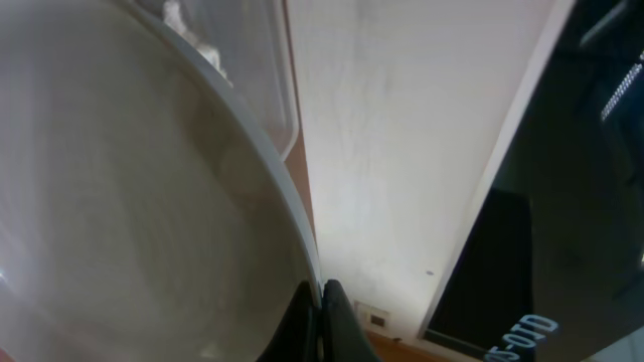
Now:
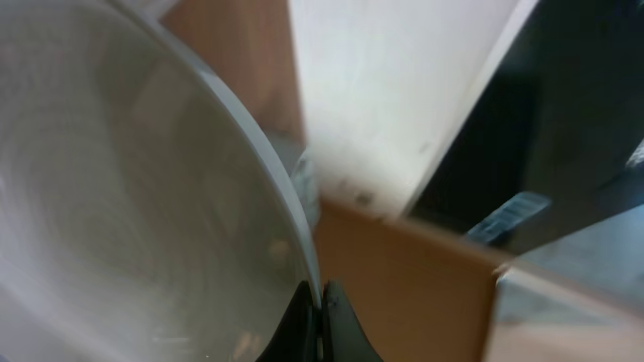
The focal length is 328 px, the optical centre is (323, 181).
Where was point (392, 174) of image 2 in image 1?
[404, 296]
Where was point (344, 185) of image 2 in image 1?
[359, 305]
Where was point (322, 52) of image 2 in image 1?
[333, 196]
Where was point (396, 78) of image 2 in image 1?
[398, 216]
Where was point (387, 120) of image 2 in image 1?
[394, 248]
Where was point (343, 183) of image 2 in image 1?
[356, 306]
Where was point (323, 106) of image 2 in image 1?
[335, 237]
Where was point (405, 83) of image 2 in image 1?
[405, 219]
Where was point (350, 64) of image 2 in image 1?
[357, 205]
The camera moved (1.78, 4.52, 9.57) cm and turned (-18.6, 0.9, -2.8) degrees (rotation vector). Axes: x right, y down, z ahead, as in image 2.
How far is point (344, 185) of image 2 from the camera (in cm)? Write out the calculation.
Same point in image 1: (359, 305)
Lens distortion: small
With the camera's turn undone = (359, 305) rotated by (18.6, -0.9, 2.8) degrees = (348, 194)
Parallax in y = 194 − 185 = 9 px, too small to triangulate
Depth by eye ≈ 109.7 cm
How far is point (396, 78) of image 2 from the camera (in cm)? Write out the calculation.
Same point in image 1: (398, 216)
Lens distortion: small
With the camera's turn undone = (398, 216) rotated by (18.6, -0.9, 2.8) degrees = (395, 112)
Parallax in y = 112 − 78 = 34 px
Pixels from centre = 112 − 181 = -69 px
Depth = (focal length × move down − pixels from centre × move ahead) ÷ parallax = (328 × 4.52 − (-69) × 9.57) ÷ 34 = (1482.56 − (-660.33)) ÷ 34 = 2142.89 ÷ 34 = 63.0 cm
